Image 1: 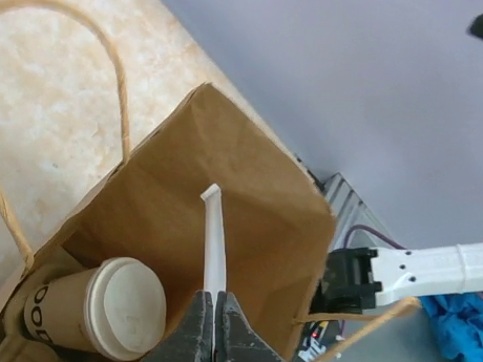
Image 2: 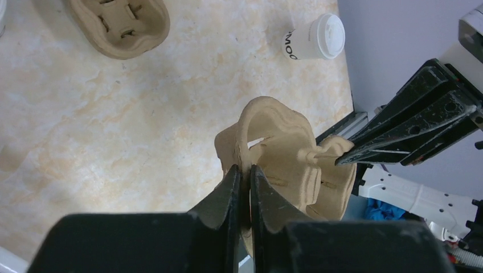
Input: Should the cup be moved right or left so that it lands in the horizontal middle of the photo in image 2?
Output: left
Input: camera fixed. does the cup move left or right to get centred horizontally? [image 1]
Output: right
